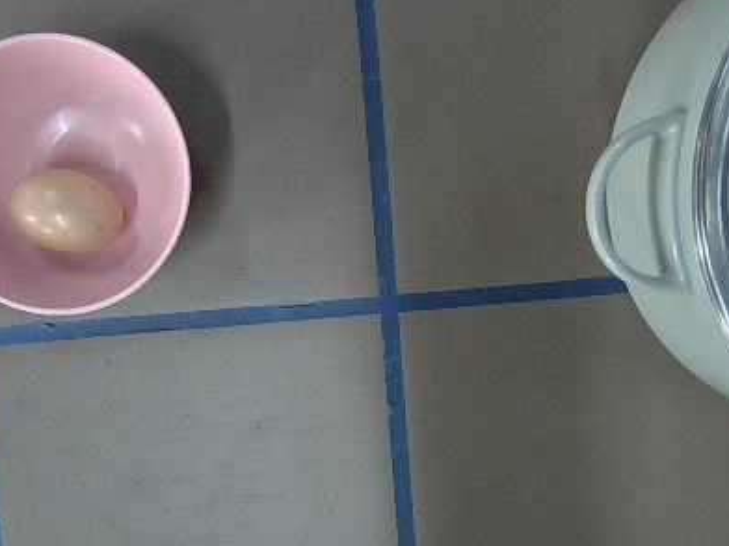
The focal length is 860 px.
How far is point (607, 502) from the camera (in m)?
0.486
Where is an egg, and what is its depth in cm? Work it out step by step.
Position in the image: (64, 208)
Edge pixels: (10, 199), (121, 222)
Span in the image = √((121 − 10)² + (222 − 199)²) = 113 px
Real span ≈ 5.8 cm
Depth = focal length × real span ÷ span in the image = 860 × 5.8 ÷ 113 = 44.1 cm
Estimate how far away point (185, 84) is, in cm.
46.1
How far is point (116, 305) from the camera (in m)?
0.479
